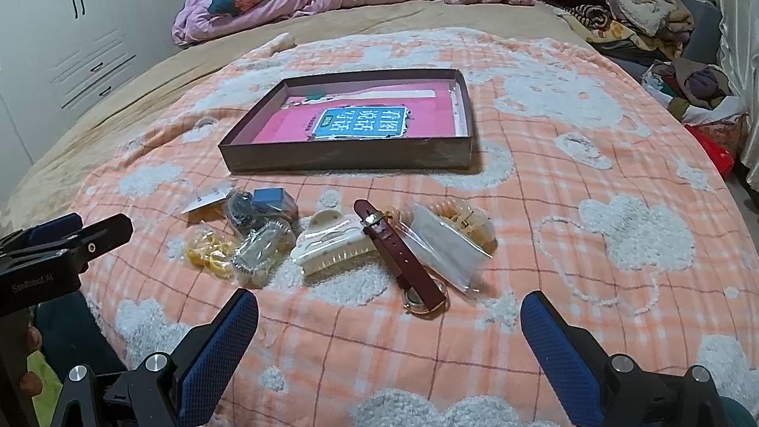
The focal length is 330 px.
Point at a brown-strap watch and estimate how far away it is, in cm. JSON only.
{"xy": [408, 270], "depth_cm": 22.8}
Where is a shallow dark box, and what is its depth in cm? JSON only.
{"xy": [387, 153], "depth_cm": 33.9}
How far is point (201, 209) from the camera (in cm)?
33.3
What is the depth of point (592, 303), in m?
0.21
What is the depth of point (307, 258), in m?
0.26
